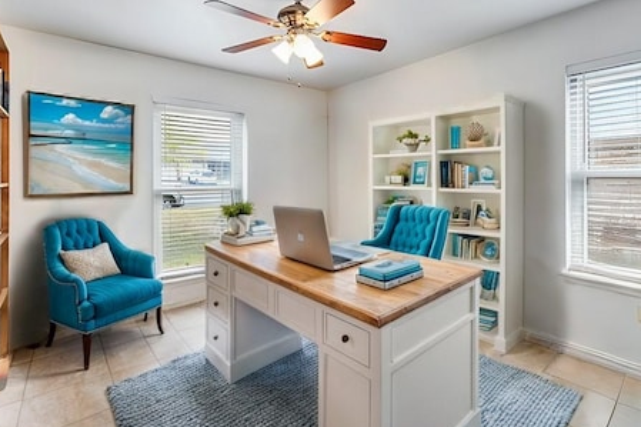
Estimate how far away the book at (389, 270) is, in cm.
161.5
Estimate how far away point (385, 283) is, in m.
1.591
